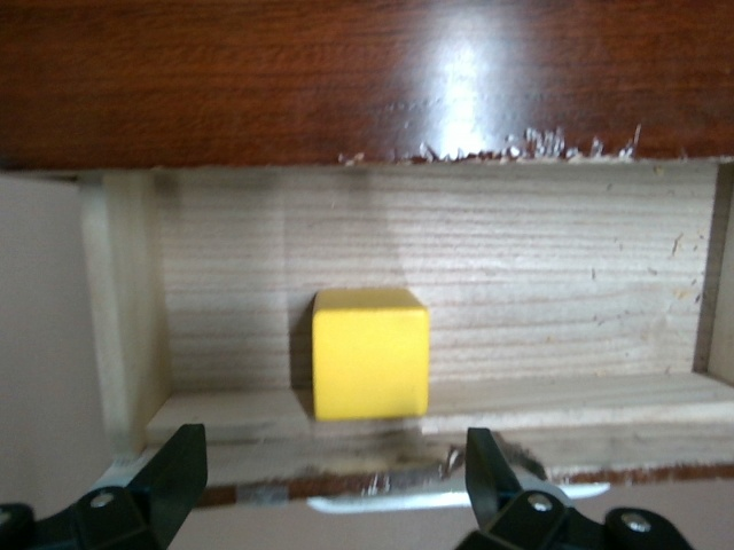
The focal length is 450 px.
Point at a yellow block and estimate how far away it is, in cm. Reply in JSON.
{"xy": [371, 331], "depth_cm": 18.3}
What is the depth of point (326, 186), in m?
0.218
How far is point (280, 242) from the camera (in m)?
0.221
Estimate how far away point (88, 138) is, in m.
0.129
